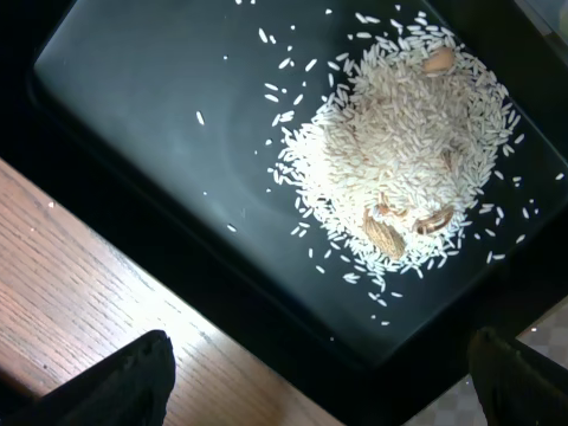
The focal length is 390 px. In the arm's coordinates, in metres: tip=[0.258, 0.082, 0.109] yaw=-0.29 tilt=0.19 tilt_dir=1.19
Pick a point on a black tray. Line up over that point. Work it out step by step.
Black tray: pixel (372, 378)
Going straight down, the gripper lands at: (313, 218)
Offset right in the image ≈ 0.037 m
Offset up in the image ≈ -0.099 m
Image right, in the arm's axes = (cos(yaw), sin(yaw)) = (cos(-0.29), sin(-0.29)) = (0.958, -0.286)
Image up, in the arm's axes = (-sin(yaw), cos(yaw)) = (0.286, 0.958)
Move = offset right · image right + offset up · image up = 0.037 · (0.958, -0.286) + (-0.099) · (0.286, 0.958) = (0.007, -0.105) m
Target = tip + move = (0.258, 0.082) + (0.007, -0.105) = (0.265, -0.023) m
Distance to move = √(0.007² + (-0.105)²) = 0.105 m
Already lined up (within 0.02 m)? 0.105 ≥ 0.02, so no
